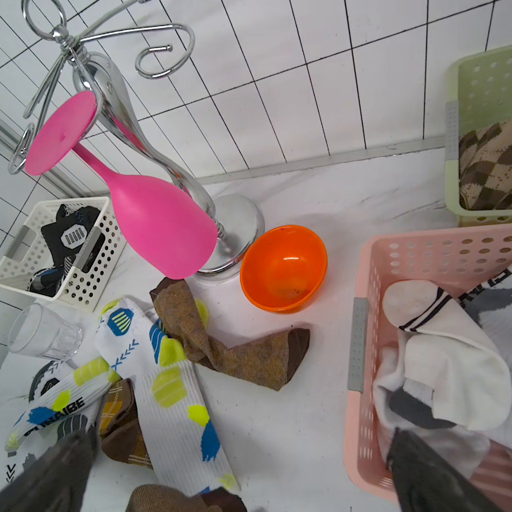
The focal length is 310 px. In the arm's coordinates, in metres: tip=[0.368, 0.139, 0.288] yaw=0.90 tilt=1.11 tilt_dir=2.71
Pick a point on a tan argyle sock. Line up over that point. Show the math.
Tan argyle sock: pixel (500, 161)
Where the gripper would land: (356, 483)
Gap right in the picture ≈ 0.187 m
Gap up in the picture ≈ 0.234 m
Picture right, in the arm's axes = (cos(yaw), sin(yaw)) = (cos(0.90), sin(0.90)) = (0.622, 0.783)
Picture up, in the arm's axes = (-sin(yaw), cos(yaw)) = (-0.783, 0.622)
Move = gap right × picture right + gap up × picture up = 0.187 × (0.622, 0.783) + 0.234 × (-0.783, 0.622) = (-0.067, 0.292) m
Goal = tip + move = (0.368, 0.139) + (-0.067, 0.292) = (0.301, 0.431) m
Length of the move = √((-0.067)² + 0.292²) = 0.300 m
Lined up before moving (within 0.02 m)? 0.300 ≥ 0.02, so no
